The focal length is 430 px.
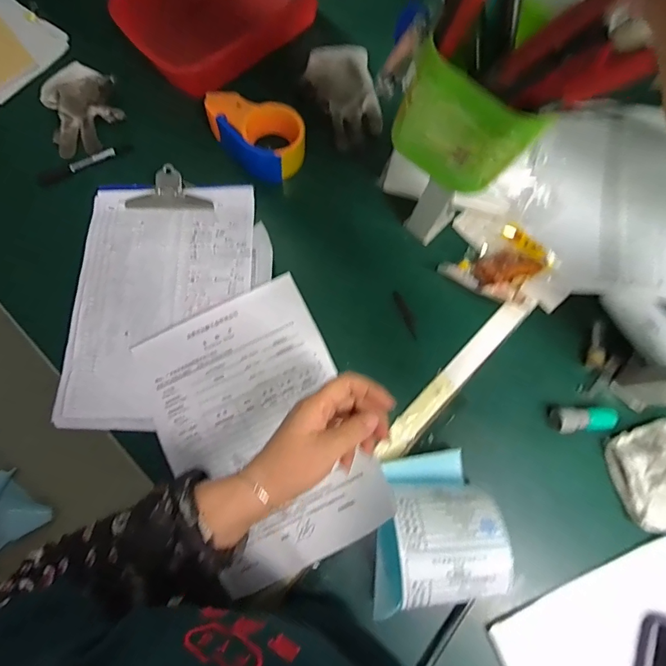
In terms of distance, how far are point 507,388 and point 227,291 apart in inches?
13.82

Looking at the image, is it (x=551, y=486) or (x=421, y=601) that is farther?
(x=551, y=486)

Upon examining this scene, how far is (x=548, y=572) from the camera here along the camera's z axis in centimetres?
48.1

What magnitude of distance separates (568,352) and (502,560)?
0.247 meters

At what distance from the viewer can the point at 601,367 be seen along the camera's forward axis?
525 mm

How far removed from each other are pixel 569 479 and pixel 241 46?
2.138 feet

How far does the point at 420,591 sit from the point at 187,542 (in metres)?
0.230

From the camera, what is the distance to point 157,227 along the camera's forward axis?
54.5cm

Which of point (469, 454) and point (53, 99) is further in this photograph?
point (53, 99)

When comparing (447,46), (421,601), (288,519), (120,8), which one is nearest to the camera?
(447,46)

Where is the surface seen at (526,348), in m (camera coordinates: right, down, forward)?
(0.227, 0.017, 0.535)

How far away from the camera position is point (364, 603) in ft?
1.529

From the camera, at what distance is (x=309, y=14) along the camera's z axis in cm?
62.7

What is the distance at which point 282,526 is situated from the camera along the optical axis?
472 mm

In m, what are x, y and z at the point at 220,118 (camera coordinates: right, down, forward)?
(-0.149, -0.283, 0.535)

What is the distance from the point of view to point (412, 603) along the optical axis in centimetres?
42.2

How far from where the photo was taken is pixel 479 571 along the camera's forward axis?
42.4 cm

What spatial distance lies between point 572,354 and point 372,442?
31.8 cm

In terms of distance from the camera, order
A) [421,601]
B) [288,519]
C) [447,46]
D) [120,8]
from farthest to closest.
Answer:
1. [120,8]
2. [288,519]
3. [421,601]
4. [447,46]

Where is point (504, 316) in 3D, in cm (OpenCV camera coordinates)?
(20.2, -2.2, 53.2)

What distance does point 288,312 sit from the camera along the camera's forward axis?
0.503 meters

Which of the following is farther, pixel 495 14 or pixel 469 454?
pixel 469 454

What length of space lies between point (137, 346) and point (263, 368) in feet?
0.519
